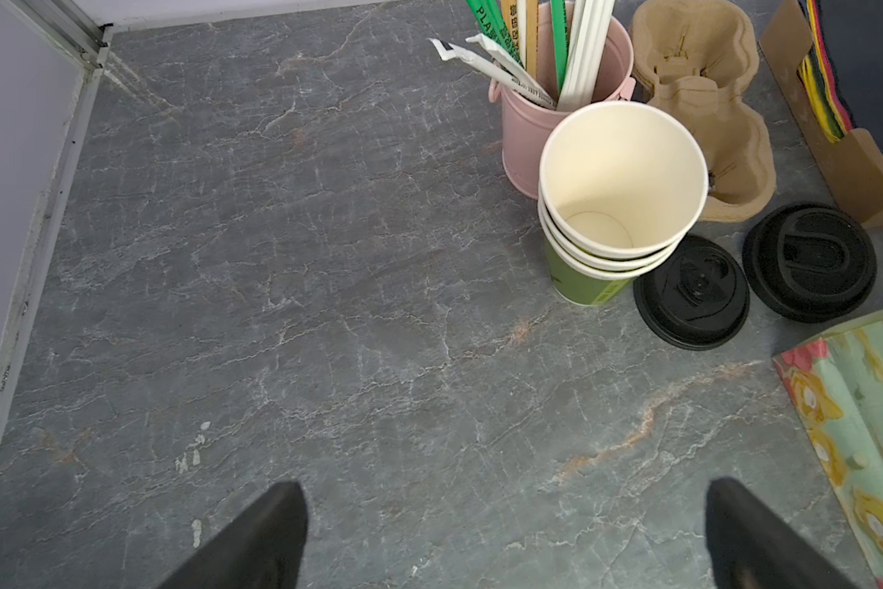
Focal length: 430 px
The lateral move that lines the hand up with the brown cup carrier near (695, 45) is 19.7 centimetres right.
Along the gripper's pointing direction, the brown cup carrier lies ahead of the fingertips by 39.4 centimetres.
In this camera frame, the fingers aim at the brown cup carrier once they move up.
